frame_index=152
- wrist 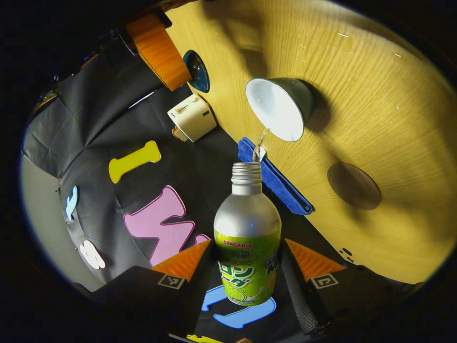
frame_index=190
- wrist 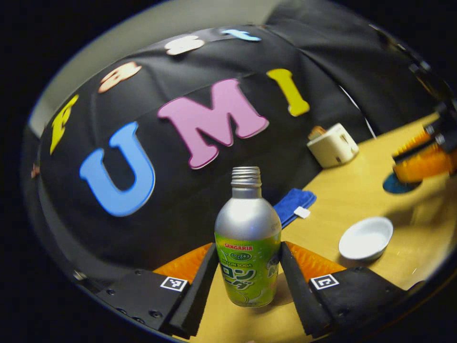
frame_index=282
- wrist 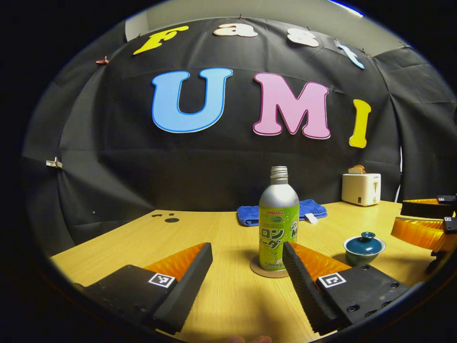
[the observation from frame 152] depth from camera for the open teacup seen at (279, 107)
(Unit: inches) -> Approximately 4.9 in.
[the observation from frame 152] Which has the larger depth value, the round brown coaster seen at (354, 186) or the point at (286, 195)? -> The point at (286, 195).
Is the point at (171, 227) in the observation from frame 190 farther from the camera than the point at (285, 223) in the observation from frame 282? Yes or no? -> Yes.
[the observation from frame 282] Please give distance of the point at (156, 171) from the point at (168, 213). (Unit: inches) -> Approximately 7.8 in.
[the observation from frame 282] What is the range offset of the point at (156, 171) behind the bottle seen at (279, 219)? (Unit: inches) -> Approximately 14.7 in.
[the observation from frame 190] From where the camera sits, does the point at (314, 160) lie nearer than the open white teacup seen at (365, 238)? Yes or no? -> No.
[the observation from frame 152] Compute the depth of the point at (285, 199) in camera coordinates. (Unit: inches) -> Approximately 18.8 in.
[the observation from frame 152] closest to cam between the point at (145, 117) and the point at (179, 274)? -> The point at (179, 274).
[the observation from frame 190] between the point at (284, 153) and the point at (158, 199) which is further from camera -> The point at (284, 153).
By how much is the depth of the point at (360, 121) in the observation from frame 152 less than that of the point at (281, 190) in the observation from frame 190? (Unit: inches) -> 20.7 in.
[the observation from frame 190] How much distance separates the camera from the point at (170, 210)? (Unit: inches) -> Approximately 19.8 in.
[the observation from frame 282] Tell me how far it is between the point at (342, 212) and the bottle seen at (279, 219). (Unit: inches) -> Approximately 18.8 in.
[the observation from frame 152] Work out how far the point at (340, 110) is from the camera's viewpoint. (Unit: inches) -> Approximately 4.0 in.
